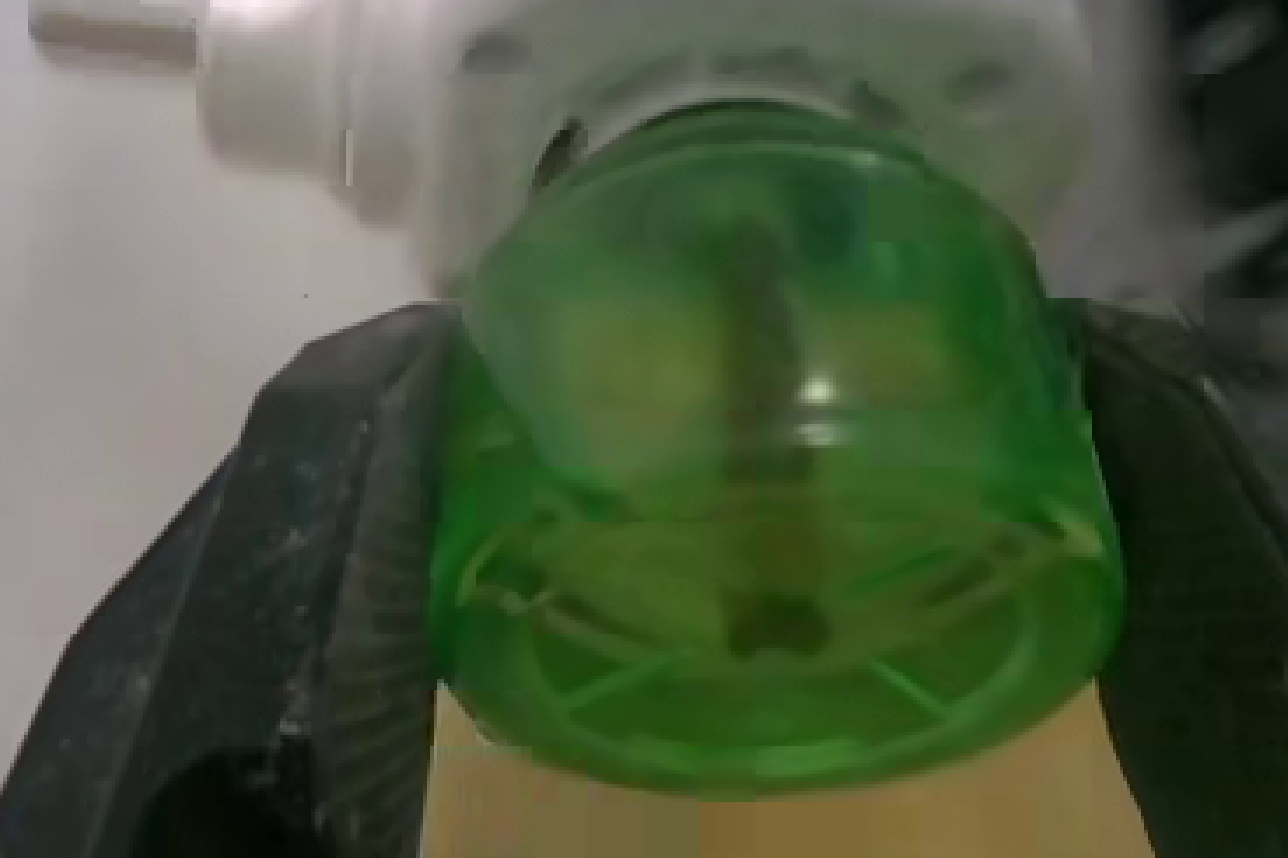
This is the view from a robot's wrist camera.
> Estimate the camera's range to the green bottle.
7.1 cm or so.
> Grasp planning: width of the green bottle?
3.7 cm
